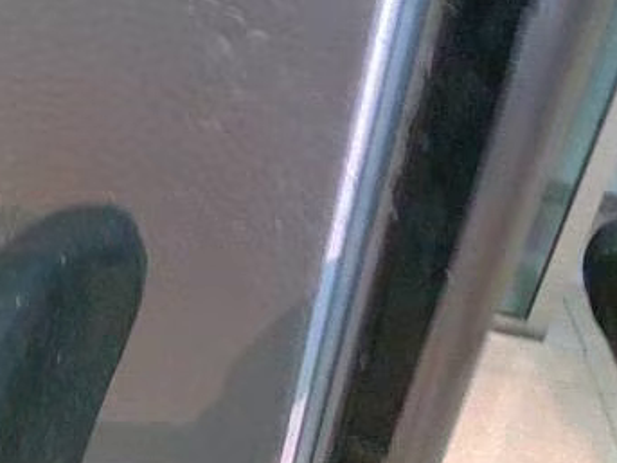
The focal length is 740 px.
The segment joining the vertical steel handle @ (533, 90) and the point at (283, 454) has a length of 9.3 centimeters.
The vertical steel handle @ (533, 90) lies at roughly 11.5 centimeters from the camera.
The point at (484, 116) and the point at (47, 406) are 8.0 centimeters apart.
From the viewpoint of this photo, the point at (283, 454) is 16.1 centimeters away.
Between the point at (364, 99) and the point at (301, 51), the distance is 1.3 centimeters.
